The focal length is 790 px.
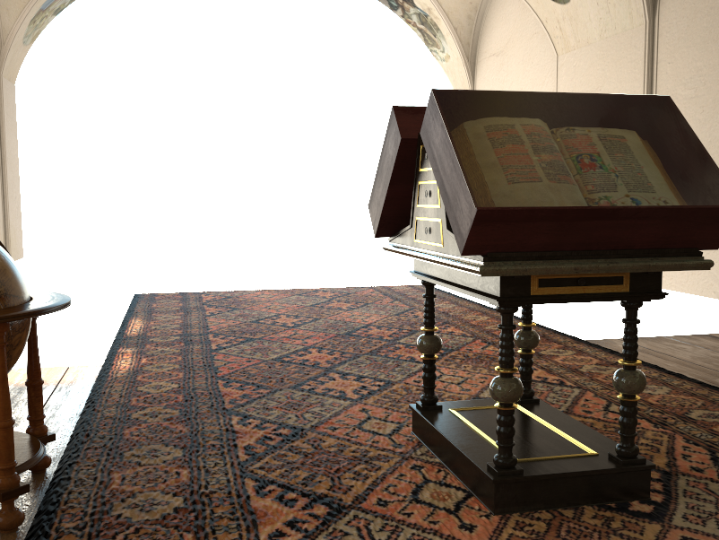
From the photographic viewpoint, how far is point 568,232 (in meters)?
3.36

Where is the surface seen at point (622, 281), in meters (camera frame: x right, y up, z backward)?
(1.21, -0.05, -3.64)

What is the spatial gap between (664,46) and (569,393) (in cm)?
842

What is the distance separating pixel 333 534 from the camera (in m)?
3.43

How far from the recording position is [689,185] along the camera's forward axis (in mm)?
3489

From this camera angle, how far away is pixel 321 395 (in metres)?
5.84

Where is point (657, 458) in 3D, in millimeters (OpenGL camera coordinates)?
(1652, -1046, -4376)

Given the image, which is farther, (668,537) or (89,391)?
(89,391)

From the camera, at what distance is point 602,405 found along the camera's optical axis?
551 centimetres

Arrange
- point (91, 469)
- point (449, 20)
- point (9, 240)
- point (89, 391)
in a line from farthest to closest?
point (449, 20) → point (9, 240) → point (89, 391) → point (91, 469)

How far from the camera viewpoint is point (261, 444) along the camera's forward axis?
15.3 ft

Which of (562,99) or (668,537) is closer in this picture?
(668,537)

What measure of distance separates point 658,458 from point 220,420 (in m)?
2.70

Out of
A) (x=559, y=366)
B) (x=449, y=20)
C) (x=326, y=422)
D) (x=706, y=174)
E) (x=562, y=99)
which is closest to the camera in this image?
(x=706, y=174)

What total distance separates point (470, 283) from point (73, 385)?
381 centimetres

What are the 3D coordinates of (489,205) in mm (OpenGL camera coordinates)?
(526, 258, -3199)

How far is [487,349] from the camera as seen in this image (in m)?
7.53

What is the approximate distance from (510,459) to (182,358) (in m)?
4.22

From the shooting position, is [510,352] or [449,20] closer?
[510,352]

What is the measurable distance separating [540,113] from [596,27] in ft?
37.3

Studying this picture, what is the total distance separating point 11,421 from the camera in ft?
11.5

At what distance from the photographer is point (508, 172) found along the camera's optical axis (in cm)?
336

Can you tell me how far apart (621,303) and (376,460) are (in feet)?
5.20
